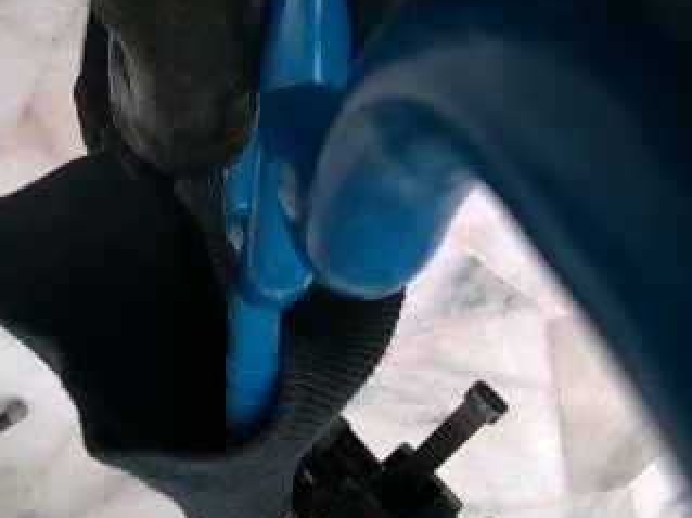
Q: Pick the farther one: the spot at pixel x=491, y=315 or the spot at pixel x=578, y=250.
A. the spot at pixel x=578, y=250 B. the spot at pixel x=491, y=315
A: B
Q: I'd like to know the distance between the spot at pixel x=556, y=232 and the spot at pixel x=491, y=315.
A. 0.647 m B. 1.086 m C. 1.823 m
A: B
Q: How far into the scene is the spot at pixel x=315, y=11, counting from the camera?
A. 0.045 m B. 0.069 m
A: B
Q: How far off is the spot at pixel x=328, y=59 from whoever took this picture?
A. 0.108 m B. 0.068 m C. 0.027 m D. 0.043 m
A: B
Q: What's the depth of the spot at pixel x=14, y=24 in this frame?
A. 0.492 m B. 1.398 m C. 0.291 m D. 0.829 m
A: D
Q: How far into the scene is the spot at pixel x=556, y=232, counting from the camera?
A. 0.051 m B. 0.030 m C. 0.018 m D. 0.087 m
A: A
Q: The spot at pixel x=673, y=85 to the spot at pixel x=315, y=11, how far?
A. 0.031 m B. 0.055 m
A: A
